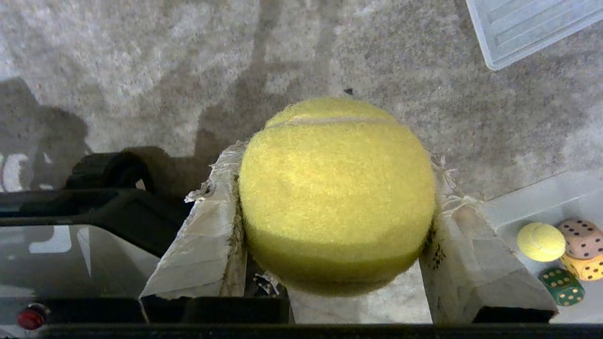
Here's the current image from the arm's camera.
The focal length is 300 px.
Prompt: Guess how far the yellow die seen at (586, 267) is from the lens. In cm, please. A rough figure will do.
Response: Approximately 50 cm

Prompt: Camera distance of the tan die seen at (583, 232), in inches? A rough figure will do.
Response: Approximately 19 in

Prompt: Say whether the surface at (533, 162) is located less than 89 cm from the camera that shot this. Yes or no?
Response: Yes

